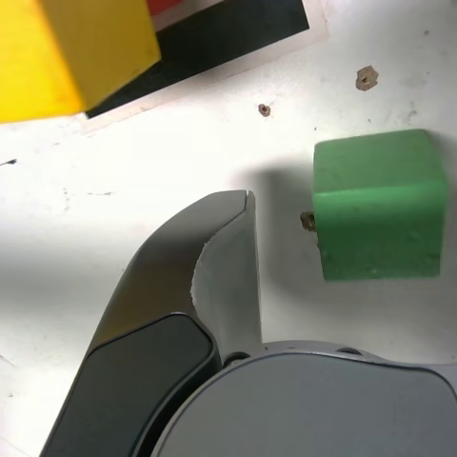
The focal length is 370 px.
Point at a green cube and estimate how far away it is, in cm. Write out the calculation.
Pixel: (381, 185)
Edge pixels: (314, 207), (446, 203)
Span in pixels = sqrt((446 - 314)^2 + (207 - 203)^2) = 132 px
Real span: about 3.7 cm
Depth = focal length * real span / span in pixels = 370 * 3.7 / 132 = 10.4 cm
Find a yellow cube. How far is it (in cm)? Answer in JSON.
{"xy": [29, 59], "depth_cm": 6.2}
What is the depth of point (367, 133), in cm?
14.4
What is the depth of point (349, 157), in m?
0.130
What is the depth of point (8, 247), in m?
0.220
